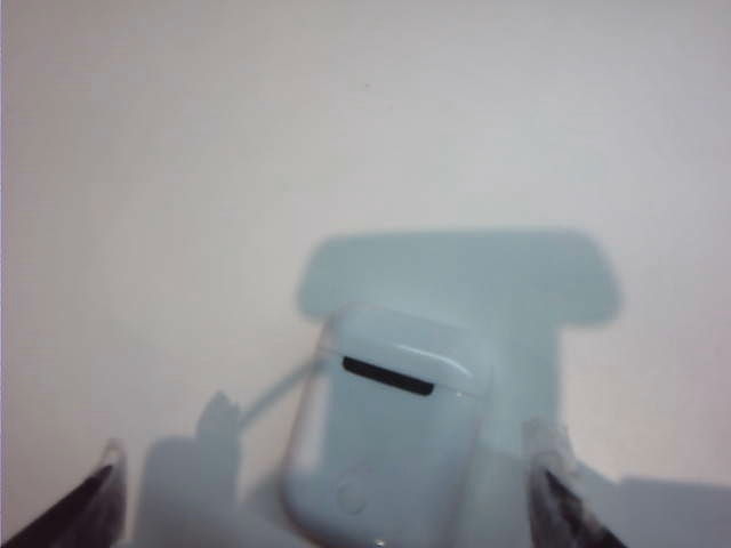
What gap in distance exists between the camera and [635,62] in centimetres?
14.6

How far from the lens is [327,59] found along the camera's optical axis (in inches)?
6.91

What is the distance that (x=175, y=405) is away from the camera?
0.162m

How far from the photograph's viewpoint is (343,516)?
0.388 ft

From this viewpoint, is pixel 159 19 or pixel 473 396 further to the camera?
pixel 159 19

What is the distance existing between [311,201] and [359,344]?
56mm

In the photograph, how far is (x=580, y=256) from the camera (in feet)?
0.455

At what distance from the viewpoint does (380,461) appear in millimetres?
119

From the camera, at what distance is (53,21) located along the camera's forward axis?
219mm

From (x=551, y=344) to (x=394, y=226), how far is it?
2.17 inches

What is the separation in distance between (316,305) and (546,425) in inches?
2.82

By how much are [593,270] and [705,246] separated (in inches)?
1.05

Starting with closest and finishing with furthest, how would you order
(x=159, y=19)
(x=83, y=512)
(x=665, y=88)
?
1. (x=83, y=512)
2. (x=665, y=88)
3. (x=159, y=19)

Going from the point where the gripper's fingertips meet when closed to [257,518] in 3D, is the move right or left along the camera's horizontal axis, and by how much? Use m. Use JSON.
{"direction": "left", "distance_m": 0.023}

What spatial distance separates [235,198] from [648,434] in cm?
13.7

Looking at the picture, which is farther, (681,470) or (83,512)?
(681,470)

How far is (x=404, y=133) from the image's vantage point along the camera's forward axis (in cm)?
16.1

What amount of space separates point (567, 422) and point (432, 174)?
0.078m

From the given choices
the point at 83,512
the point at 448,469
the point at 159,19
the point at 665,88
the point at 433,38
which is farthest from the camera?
the point at 159,19

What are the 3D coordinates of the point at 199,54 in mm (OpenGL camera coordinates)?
(-63, 80, -192)

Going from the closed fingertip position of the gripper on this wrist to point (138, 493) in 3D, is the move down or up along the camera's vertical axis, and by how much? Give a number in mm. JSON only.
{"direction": "down", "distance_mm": 30}

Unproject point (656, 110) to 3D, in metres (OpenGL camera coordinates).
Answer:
(0.077, 0.044, -0.142)

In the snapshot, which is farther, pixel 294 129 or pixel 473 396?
pixel 294 129

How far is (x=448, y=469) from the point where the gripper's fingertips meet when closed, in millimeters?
35

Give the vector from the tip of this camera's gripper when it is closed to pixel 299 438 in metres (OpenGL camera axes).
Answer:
(-0.009, -0.004, -0.031)

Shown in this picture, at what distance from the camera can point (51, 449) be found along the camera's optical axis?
17.1 cm

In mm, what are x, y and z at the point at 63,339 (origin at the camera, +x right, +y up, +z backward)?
(-106, -23, -180)
